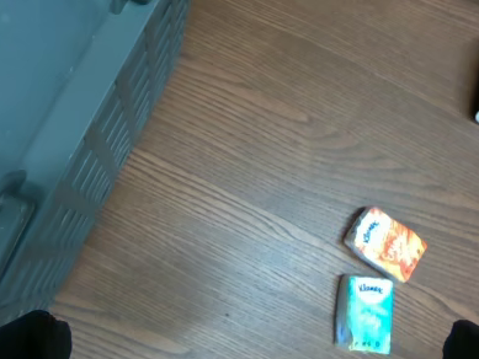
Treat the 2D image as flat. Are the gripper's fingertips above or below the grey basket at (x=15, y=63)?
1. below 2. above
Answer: 1
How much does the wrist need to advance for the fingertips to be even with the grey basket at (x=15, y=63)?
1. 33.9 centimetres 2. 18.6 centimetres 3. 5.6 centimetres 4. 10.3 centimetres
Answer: 1
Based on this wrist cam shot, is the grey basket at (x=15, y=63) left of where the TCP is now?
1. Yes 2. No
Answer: 1
